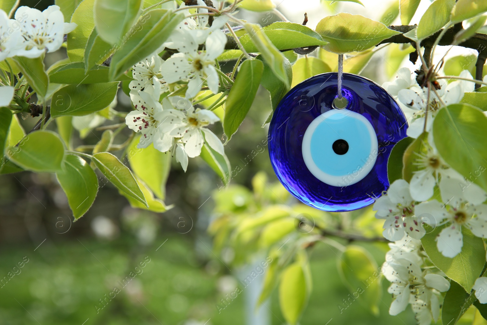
Operator: How wide is the evil eye amulet seen at [335, 142], so I know how far to open the claw?
Robot: 2.6 in
